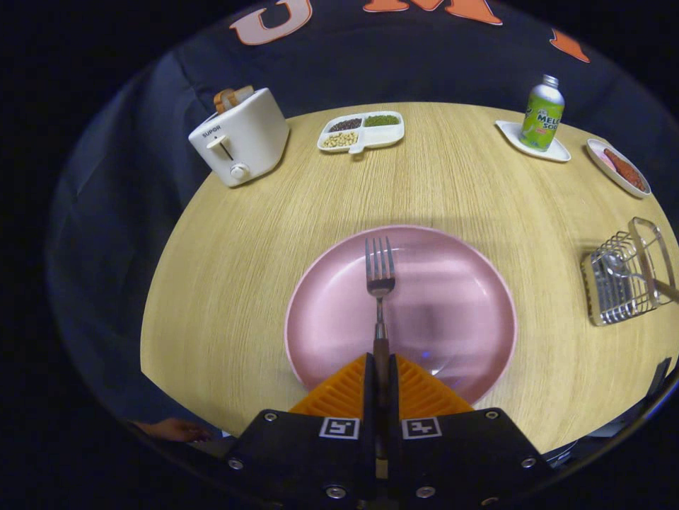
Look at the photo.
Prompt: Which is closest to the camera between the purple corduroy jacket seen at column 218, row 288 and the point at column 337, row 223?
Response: This image doesn't seem to have a purple corduroy jacket in it.

Prompt: Find the round wooden table. Give the pixel, then the depth in cm.
Response: column 242, row 282, 28.5 centimetres

Prompt: So how far away from us is the fork seen at column 380, row 282 in this picture? (Unit: cm)
Response: about 19.9 centimetres

Prompt: Find a pink plate and give the pixel.
Response: column 461, row 319

